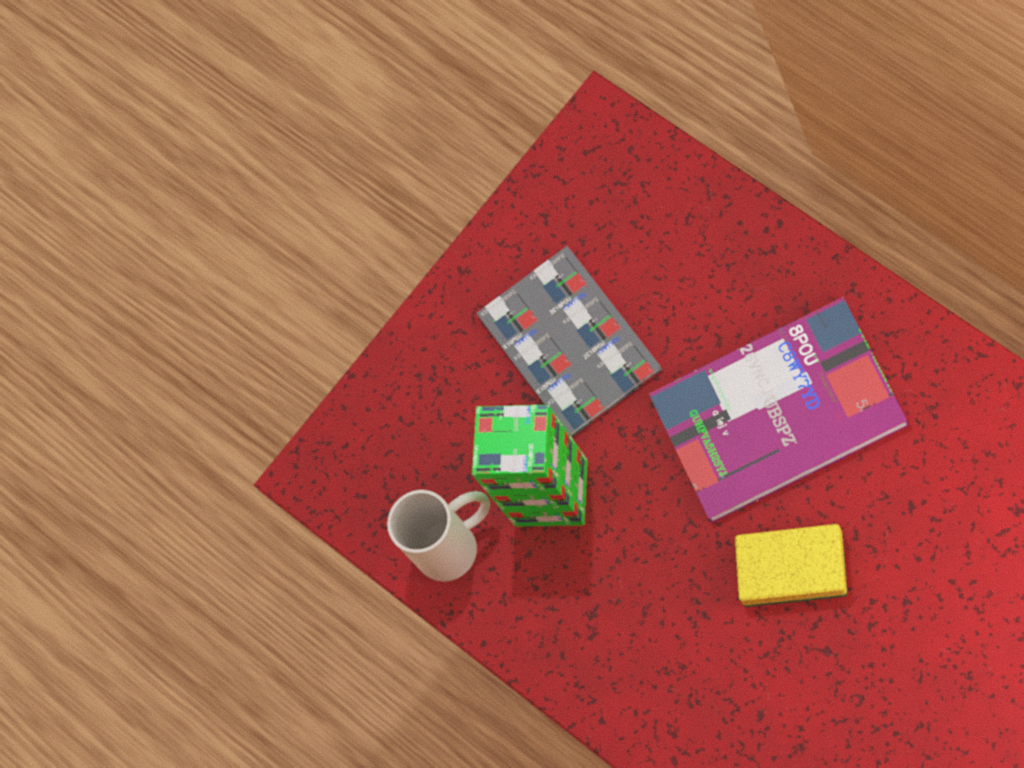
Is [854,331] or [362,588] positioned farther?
[362,588]

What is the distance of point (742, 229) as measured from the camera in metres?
3.433

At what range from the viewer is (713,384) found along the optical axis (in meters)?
3.366

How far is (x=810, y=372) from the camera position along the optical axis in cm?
334.4

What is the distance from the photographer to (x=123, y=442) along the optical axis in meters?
4.298

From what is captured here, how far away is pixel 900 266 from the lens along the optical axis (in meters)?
4.115

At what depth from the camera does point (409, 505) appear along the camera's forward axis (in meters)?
3.328

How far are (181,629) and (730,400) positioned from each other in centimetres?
110.1

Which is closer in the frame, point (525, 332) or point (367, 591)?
point (525, 332)

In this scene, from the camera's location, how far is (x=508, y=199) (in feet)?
11.519

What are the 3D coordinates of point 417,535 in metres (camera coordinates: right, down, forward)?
(-0.099, 0.159, 3.389)

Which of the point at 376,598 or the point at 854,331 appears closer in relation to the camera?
the point at 854,331

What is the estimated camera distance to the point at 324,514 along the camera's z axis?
11.285 feet

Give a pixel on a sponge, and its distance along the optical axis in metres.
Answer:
(791, 565), 3.267 metres

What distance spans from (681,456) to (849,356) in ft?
0.662

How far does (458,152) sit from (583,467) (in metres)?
1.043

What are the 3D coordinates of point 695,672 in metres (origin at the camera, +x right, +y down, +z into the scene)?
(0.186, 0.293, 3.283)

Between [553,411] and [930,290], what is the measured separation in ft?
2.814
